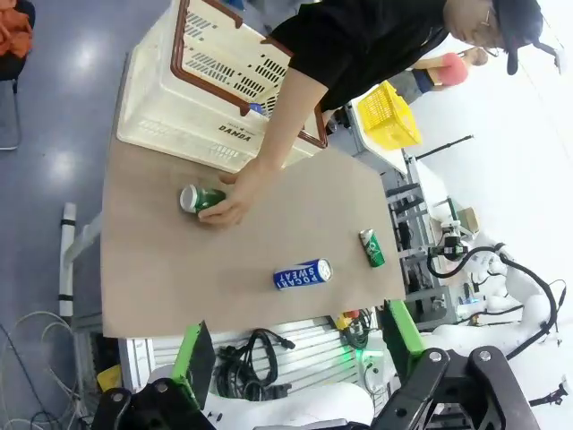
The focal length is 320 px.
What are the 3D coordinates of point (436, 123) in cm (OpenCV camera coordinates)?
(199.5, -129.6, 390.2)

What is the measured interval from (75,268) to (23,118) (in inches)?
28.62

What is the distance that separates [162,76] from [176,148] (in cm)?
18.1

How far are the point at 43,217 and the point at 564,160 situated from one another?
4596mm

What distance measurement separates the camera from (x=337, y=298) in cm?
88.5

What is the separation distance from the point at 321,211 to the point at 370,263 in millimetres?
274

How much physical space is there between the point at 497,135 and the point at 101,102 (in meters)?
4.058

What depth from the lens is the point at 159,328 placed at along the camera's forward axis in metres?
0.502

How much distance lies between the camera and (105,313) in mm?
443

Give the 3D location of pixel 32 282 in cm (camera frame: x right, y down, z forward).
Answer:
(-96.2, 23.6, 94.3)

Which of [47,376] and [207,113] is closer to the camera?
[207,113]

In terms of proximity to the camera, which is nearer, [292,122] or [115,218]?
[115,218]

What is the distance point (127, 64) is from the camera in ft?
1.981

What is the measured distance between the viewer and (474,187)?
11.621ft

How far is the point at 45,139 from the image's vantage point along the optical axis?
112.1 centimetres

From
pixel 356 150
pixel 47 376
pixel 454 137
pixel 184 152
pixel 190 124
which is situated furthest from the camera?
pixel 454 137

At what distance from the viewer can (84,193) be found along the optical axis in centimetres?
121.1

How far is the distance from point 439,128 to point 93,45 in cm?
397.8

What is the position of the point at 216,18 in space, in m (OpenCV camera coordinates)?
(-0.146, -0.414, 0.567)

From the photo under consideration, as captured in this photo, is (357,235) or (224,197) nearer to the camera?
(224,197)

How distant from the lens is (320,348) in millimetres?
974

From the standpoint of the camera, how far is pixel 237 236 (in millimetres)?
696

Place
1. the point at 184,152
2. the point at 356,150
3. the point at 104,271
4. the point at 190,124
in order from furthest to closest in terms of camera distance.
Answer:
the point at 356,150
the point at 184,152
the point at 190,124
the point at 104,271
